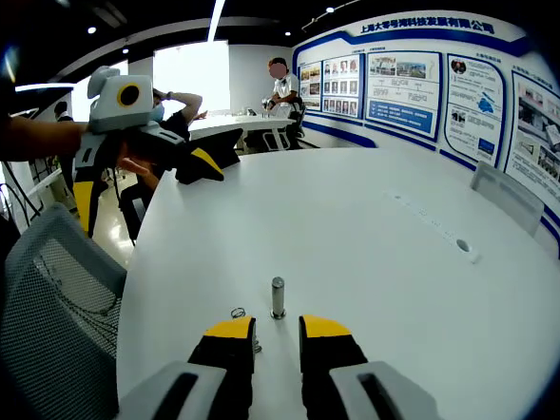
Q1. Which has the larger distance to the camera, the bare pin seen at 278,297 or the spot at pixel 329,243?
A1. spot at pixel 329,243

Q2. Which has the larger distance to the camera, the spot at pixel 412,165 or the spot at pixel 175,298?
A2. spot at pixel 412,165

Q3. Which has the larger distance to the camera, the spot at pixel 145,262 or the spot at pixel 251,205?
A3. spot at pixel 251,205

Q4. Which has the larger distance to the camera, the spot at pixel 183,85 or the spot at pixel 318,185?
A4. spot at pixel 183,85

